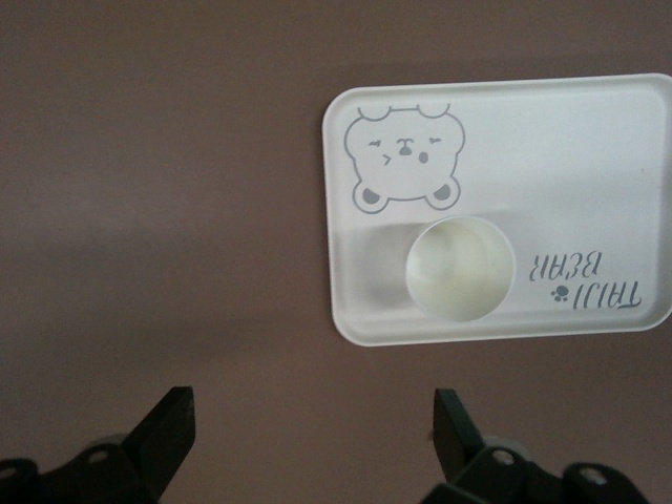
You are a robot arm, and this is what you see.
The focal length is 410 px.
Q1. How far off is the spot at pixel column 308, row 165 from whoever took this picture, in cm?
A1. 35.3 cm

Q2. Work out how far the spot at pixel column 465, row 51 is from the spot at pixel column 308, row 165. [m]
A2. 0.164 m

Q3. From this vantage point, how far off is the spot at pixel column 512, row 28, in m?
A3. 0.339 m

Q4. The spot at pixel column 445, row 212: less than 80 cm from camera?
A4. yes

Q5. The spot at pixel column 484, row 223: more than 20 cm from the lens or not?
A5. yes

